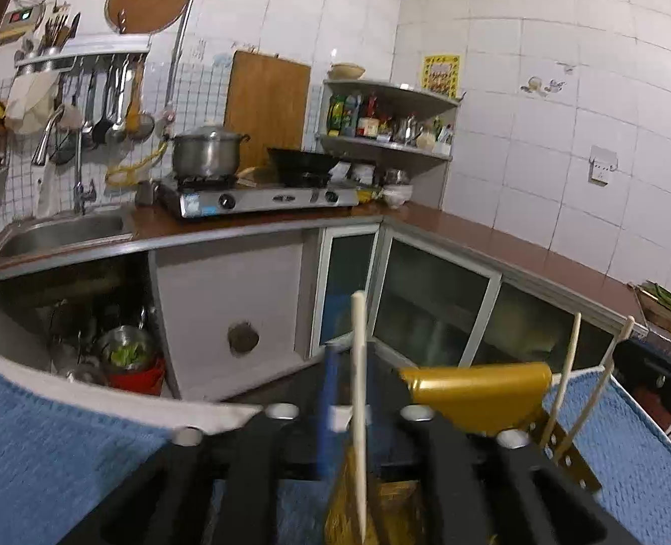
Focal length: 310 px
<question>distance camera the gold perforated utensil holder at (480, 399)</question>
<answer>5.6 inches.</answer>
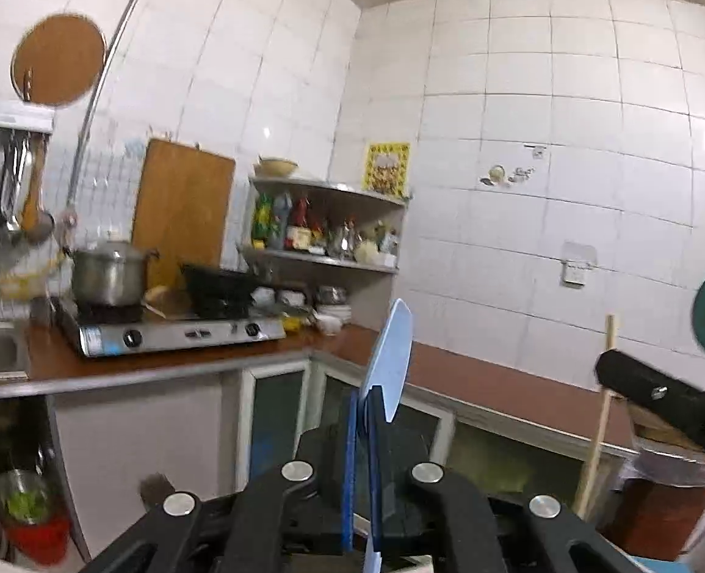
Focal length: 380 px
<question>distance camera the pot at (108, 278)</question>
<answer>33.7 inches.</answer>
